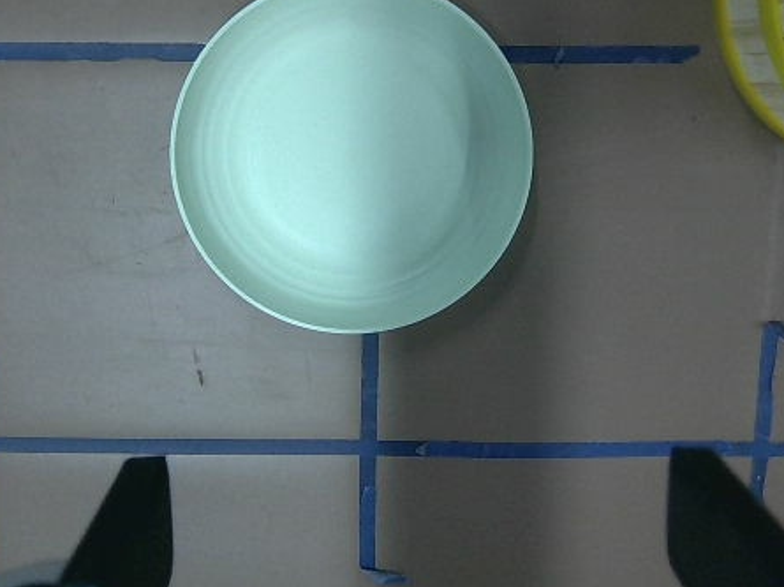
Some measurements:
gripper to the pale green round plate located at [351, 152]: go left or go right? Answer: I'd say left.
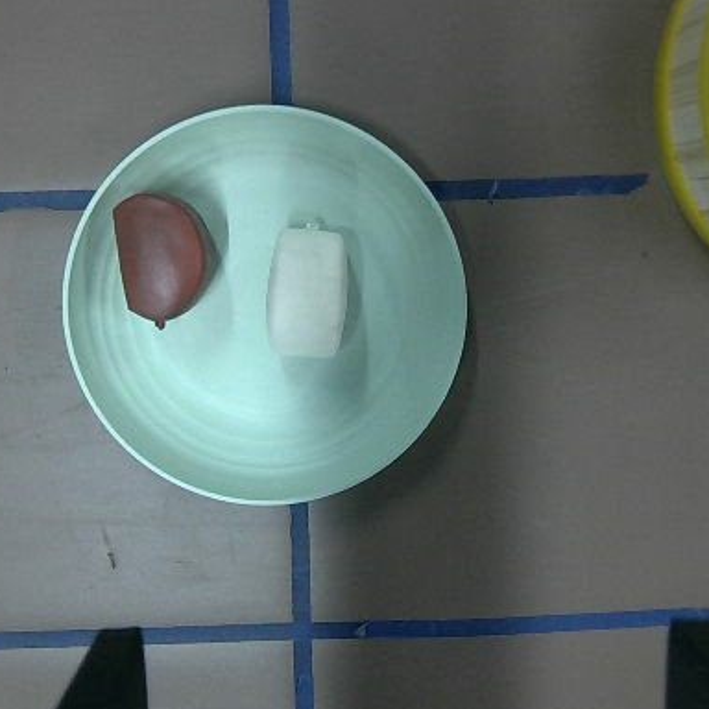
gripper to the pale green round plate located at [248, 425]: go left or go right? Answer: I'd say left.
